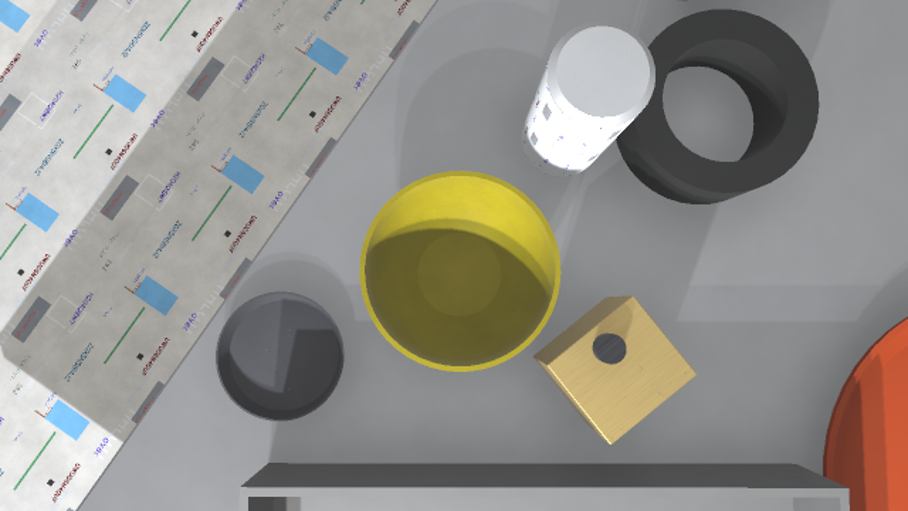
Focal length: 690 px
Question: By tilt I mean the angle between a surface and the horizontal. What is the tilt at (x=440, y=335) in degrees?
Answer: 55°

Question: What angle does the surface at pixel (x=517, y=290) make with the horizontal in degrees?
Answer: 53°

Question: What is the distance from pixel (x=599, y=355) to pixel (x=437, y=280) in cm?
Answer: 12.7 centimeters

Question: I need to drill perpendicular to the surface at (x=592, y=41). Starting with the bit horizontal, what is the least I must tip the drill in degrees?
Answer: 90°

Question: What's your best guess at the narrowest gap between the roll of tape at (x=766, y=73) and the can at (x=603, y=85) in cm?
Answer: 1.0 centimeters

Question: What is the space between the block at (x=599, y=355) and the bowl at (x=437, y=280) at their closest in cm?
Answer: 1.3 centimeters

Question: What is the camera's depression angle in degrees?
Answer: 86°

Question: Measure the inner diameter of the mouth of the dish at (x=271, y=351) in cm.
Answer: 8.0 centimeters

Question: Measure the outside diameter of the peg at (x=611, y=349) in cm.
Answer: 1.7 centimeters

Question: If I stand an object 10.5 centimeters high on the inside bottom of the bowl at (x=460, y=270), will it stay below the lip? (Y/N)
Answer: N

